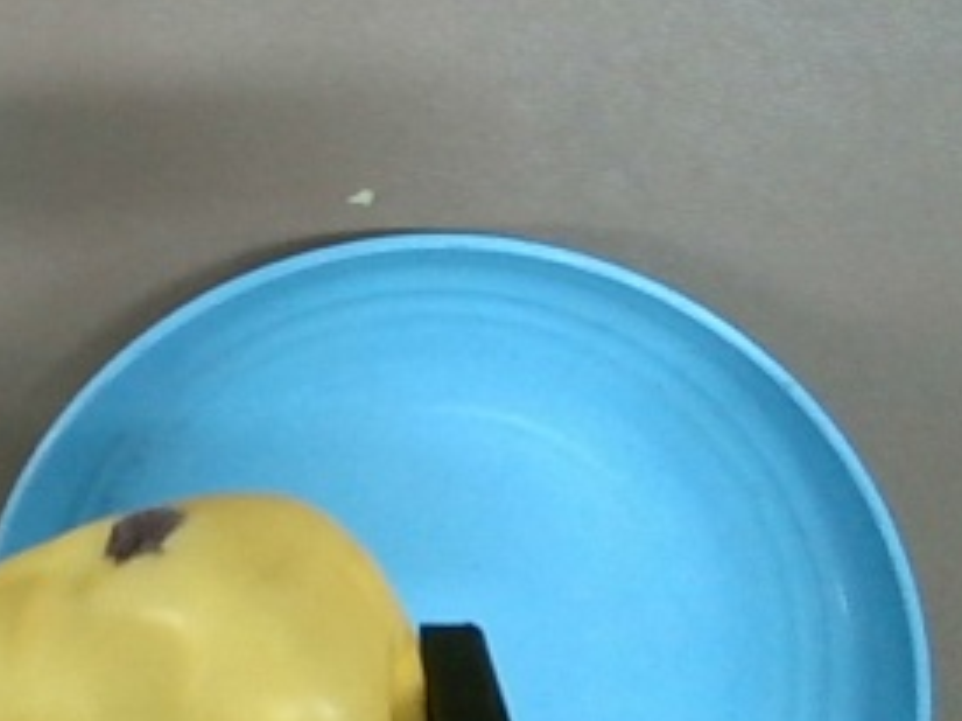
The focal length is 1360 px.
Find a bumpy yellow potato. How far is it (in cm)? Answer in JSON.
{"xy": [169, 715], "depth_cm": 12.6}
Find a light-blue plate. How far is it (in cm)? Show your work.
Position in the image: (571, 463)
Edges: (135, 341), (929, 672)
Size in the image = √((929 − 135)² + (672 − 341)²) = 860 px
Real size ≈ 17.3 cm
Distance = focal length × real size ÷ size in the image = 1360 × 17.3 ÷ 860 = 27.4 cm
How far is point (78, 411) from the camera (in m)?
0.28
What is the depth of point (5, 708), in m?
0.13
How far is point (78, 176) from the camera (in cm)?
29.9
